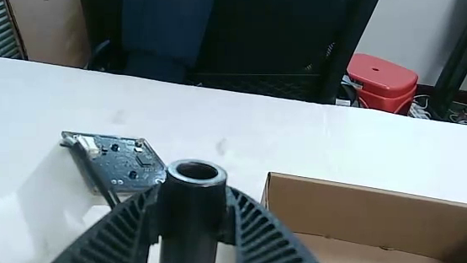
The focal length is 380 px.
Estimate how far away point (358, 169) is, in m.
0.40
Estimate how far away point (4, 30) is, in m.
1.21
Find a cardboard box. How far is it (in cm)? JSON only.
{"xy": [366, 229], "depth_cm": 29.5}
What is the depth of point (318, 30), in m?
0.71
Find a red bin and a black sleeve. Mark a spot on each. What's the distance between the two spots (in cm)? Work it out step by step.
Red bin: at (380, 83), depth: about 181.1 cm
Black sleeve: at (191, 220), depth: about 11.8 cm
Difference across the image: about 88.2 cm
Depth difference = 181.1 - 11.8 = 169.3 cm
Distance = sqrt(difference across the image^2 + depth difference^2) = sqrt(88.2^2 + 169.3^2) = 190.9 cm
